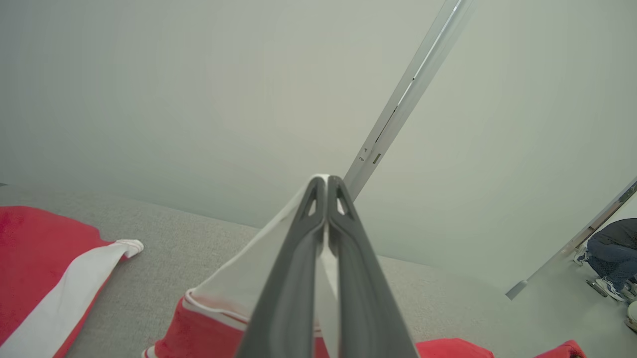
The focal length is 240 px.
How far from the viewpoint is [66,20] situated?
434 millimetres

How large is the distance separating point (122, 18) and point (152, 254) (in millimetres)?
458

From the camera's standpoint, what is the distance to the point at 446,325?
44.6cm

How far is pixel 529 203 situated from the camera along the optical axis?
88.6 cm

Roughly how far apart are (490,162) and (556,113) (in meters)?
0.240

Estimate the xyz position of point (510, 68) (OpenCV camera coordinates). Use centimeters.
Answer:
(51.8, -27.9, 63.7)

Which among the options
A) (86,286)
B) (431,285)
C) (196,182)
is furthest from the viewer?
(196,182)

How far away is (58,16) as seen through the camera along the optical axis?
1.403ft

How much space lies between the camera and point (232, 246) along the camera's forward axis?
0.393m

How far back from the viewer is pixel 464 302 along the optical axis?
54.5 cm

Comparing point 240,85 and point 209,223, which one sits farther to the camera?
point 240,85

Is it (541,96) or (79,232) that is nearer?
(79,232)

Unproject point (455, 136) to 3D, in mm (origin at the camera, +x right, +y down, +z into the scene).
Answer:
(403, -102, 708)

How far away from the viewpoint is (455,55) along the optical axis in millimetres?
602

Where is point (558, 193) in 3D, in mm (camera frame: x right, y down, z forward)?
(915, 84, 889)

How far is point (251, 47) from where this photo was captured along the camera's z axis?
0.516 m

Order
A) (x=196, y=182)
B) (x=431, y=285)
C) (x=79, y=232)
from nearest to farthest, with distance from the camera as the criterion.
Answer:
1. (x=79, y=232)
2. (x=431, y=285)
3. (x=196, y=182)

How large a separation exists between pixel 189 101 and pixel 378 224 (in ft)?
2.165

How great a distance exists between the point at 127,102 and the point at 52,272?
42.4 centimetres

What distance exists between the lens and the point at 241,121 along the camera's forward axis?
582 millimetres

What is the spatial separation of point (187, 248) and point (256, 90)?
0.367 metres

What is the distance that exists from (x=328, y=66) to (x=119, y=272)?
0.529 m

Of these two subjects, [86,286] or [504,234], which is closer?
[86,286]
